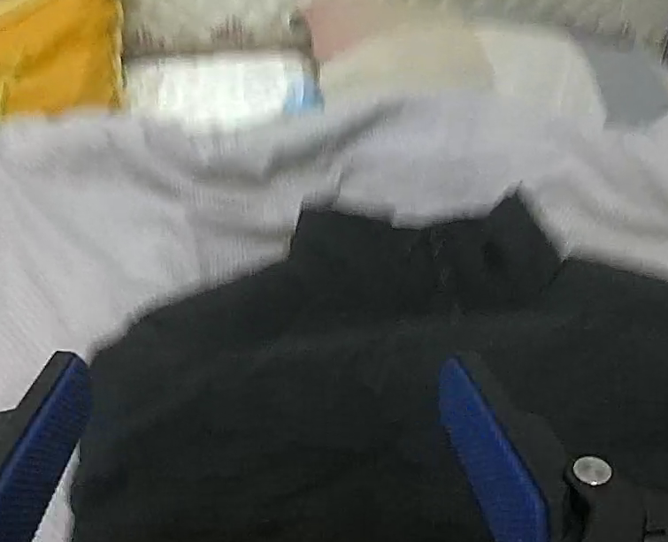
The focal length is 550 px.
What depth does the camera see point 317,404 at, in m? The camera is 0.220 m from point 317,404.
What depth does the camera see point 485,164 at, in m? The camera is 0.510 m from point 485,164.
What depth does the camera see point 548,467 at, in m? The camera is 0.082 m from point 548,467.
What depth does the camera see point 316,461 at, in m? The camera is 0.206 m from point 316,461.
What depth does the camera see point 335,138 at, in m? The camera is 0.491 m from point 335,138.
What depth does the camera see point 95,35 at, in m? The camera is 0.647 m from point 95,35.
